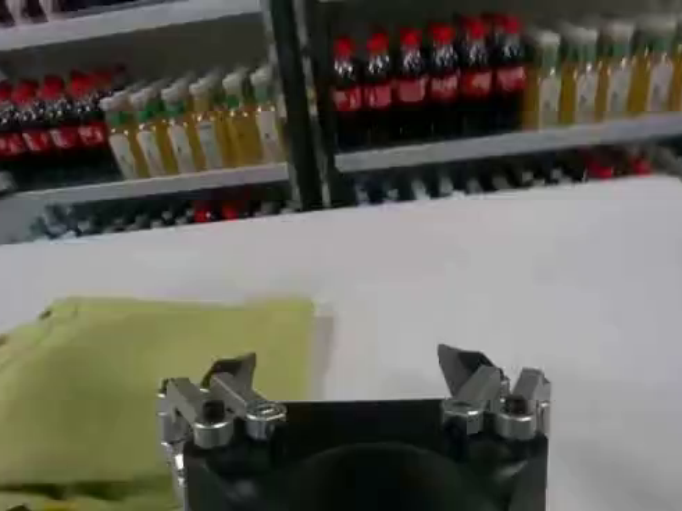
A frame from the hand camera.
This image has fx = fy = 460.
(1) How far does the camera sit from the spot at pixel [549, 242]?
Solution: 44.8 cm
(2) Distance from camera: which is greater, the spot at pixel [671, 163] or the spot at pixel [231, 281]?
Solution: the spot at pixel [671, 163]
(3) Report the point-to-point distance between the spot at pixel [549, 242] and the spot at pixel [150, 260].
Solution: 42.9 cm
(4) I need to know which is nearer the camera, the spot at pixel [234, 290] or the spot at pixel [150, 260].
Solution: the spot at pixel [234, 290]
(5) Depth to the spot at pixel [585, 458], please.
Solution: 23.6 cm
